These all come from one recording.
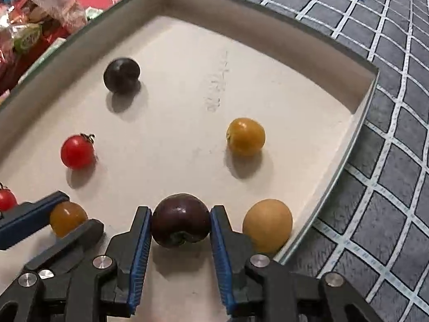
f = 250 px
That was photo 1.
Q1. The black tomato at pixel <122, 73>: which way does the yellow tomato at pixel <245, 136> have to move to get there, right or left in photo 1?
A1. left

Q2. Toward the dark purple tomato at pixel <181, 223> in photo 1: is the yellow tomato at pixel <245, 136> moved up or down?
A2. down

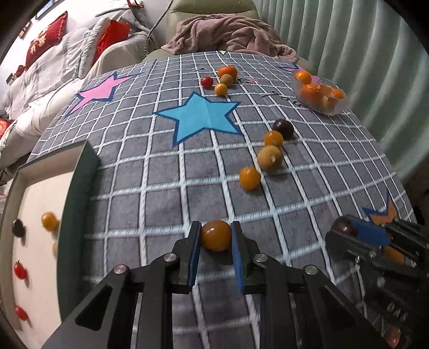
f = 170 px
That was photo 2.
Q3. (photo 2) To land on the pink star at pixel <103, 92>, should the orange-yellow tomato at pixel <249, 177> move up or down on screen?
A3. up

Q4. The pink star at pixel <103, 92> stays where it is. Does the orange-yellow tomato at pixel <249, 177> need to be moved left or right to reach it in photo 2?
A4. left

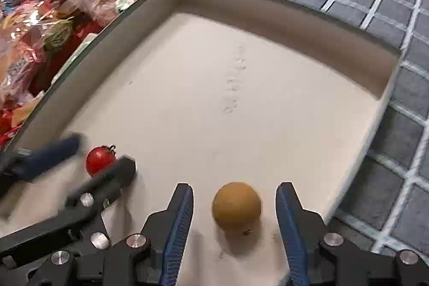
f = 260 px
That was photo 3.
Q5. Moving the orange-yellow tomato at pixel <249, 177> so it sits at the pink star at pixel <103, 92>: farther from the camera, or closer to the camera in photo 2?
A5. farther

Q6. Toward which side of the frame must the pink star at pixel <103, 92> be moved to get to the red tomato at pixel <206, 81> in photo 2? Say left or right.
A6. right

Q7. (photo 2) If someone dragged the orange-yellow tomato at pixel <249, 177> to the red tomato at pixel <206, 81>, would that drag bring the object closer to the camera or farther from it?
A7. farther

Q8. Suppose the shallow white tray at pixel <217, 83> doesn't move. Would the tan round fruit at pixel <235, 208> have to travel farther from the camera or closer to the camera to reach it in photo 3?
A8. farther

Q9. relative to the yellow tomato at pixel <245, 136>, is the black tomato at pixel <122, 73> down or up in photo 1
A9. up

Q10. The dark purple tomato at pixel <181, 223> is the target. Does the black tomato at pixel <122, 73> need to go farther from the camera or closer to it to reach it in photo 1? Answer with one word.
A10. closer

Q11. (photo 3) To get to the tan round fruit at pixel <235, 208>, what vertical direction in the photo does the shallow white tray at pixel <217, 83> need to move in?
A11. down

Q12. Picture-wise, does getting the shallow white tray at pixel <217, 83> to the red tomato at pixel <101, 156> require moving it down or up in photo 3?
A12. down

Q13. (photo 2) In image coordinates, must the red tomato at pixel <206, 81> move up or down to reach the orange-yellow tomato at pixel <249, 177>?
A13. down

